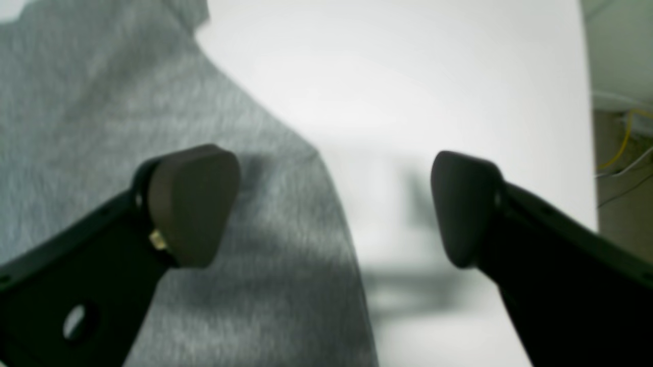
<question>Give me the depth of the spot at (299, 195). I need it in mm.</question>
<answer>Approximately 157 mm.</answer>
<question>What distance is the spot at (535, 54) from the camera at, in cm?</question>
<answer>Approximately 18.2 cm.</answer>
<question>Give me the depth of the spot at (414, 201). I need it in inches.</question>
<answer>Approximately 6.4 in.</answer>
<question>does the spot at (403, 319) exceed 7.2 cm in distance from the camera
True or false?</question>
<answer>True.</answer>
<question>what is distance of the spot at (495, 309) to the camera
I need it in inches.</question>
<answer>Approximately 6.2 in.</answer>
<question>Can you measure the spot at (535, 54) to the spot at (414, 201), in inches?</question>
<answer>Approximately 5.1 in.</answer>
